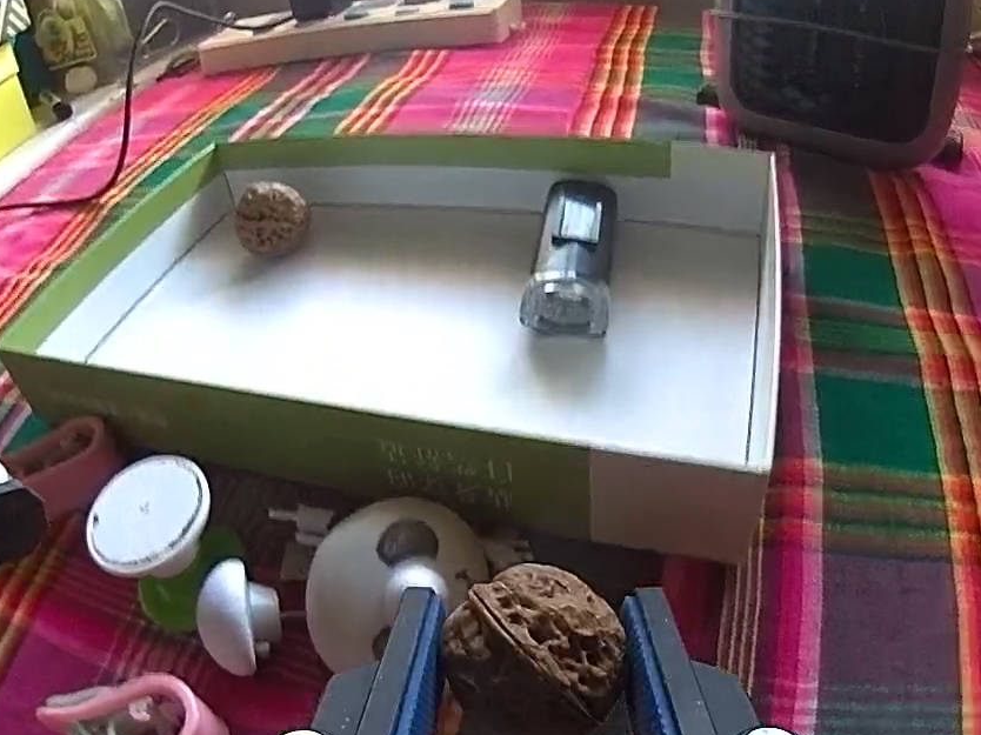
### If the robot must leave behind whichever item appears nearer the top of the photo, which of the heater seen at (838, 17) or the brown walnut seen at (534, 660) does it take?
The brown walnut.

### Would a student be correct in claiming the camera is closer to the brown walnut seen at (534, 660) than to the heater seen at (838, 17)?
Yes.

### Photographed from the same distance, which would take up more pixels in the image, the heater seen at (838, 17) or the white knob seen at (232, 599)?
The heater.

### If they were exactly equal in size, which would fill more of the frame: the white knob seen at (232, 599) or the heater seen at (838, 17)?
The white knob.

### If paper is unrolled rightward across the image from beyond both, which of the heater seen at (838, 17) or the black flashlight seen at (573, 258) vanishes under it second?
The heater.

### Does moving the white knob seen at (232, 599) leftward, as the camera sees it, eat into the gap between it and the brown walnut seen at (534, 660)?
No.

